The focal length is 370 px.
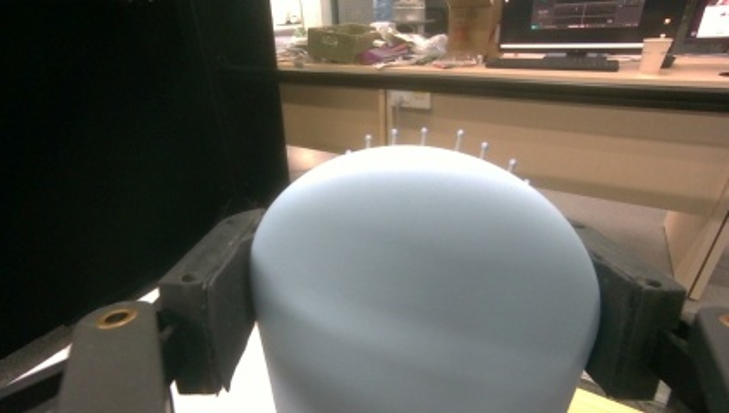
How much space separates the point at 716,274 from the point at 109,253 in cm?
221.4

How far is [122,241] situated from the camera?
1224 mm

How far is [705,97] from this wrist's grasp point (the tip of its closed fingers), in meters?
0.912

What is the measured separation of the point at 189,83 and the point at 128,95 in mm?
205

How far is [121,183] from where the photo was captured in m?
1.179

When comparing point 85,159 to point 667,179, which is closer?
point 85,159

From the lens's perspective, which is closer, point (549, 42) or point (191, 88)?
point (191, 88)

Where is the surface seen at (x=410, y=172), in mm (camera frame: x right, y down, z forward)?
(9, -7, 73)

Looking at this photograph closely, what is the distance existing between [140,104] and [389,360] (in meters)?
1.347

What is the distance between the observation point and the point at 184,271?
7.1 cm

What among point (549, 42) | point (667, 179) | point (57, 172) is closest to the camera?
point (57, 172)

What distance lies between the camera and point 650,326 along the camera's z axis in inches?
2.68

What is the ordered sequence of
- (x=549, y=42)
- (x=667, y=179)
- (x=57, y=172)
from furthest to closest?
(x=549, y=42) → (x=667, y=179) → (x=57, y=172)

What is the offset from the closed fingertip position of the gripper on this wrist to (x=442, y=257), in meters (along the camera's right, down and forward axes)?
(0.006, 0.001, -0.043)

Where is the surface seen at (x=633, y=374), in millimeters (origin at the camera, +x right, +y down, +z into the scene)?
(52, 32, 71)

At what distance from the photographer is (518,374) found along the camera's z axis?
7.1 centimetres

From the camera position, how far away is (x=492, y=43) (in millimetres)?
1553

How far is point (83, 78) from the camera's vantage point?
1.031m

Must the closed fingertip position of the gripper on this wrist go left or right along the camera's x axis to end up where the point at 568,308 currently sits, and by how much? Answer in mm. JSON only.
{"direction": "right", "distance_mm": 30}

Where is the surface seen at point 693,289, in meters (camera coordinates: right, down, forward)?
(1.167, 0.290, 1.308)

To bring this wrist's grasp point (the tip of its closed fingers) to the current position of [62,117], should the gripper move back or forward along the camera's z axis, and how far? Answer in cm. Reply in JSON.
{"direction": "forward", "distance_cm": 90.4}

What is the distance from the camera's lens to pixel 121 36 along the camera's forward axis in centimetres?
107.6

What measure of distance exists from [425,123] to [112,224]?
1.202 meters

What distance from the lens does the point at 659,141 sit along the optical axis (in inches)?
46.55

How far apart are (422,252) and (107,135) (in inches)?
52.10

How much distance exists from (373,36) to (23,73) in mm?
1270
